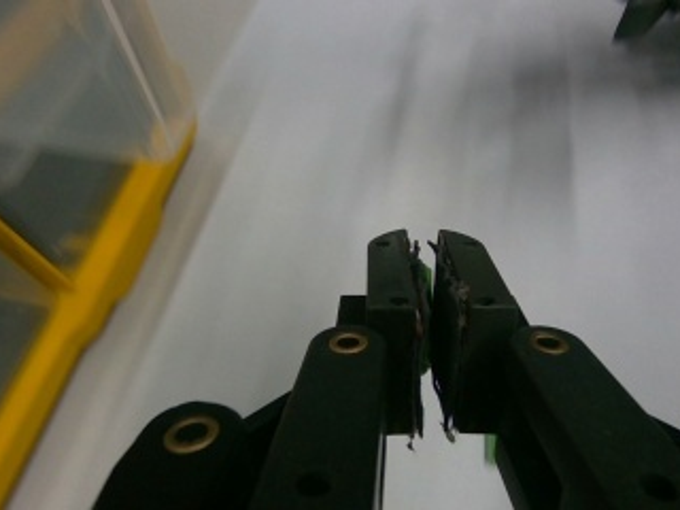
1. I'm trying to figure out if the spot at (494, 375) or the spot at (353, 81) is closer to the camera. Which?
The spot at (494, 375)
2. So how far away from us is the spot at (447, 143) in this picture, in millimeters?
Around 301mm
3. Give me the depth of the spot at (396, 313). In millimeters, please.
Around 79mm
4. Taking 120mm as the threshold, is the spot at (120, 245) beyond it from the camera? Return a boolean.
True
